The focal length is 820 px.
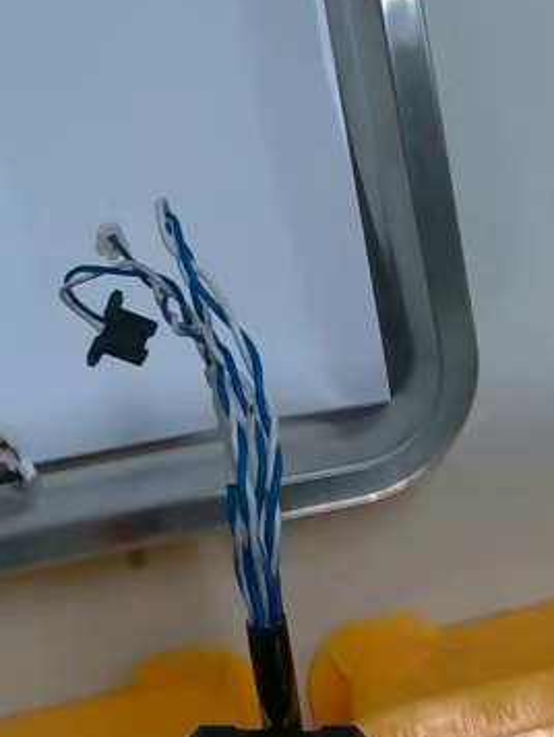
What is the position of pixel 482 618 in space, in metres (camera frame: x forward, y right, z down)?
(0.277, 0.070, 0.085)

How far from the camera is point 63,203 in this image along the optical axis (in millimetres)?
245

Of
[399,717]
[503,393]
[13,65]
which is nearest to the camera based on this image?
[399,717]

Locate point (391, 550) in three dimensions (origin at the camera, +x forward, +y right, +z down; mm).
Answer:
(271, 38, 60)

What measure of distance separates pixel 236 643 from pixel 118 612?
0.132 ft

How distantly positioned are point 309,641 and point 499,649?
0.209 feet

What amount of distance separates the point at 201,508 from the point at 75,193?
0.10 metres

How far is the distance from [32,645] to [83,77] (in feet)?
0.59

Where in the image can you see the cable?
(236,438)

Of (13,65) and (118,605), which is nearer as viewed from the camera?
(13,65)

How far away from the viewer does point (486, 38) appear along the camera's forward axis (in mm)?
248

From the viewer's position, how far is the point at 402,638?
0.867ft

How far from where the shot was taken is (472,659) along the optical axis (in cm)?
23.7

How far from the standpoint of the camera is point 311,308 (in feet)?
0.83

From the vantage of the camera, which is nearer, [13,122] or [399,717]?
[399,717]

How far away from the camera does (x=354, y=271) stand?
0.829 ft

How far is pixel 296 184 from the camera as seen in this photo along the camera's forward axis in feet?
0.81

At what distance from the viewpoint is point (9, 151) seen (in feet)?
0.79
